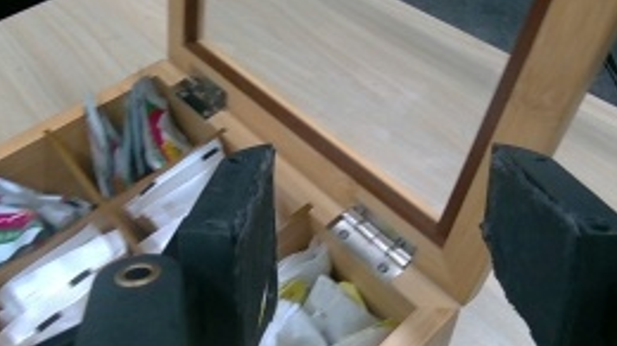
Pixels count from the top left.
true width of the small metal hinge seen at x=376, y=245: 18 millimeters
the small metal hinge seen at x=376, y=245 measured length: 37 millimeters
the lid depth (from camera): 212 millimeters
